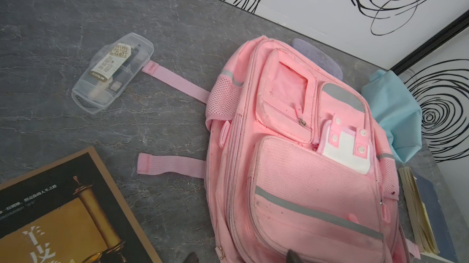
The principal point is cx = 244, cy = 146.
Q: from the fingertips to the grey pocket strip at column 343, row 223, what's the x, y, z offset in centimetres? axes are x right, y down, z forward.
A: (14.0, 4.4, 17.4)
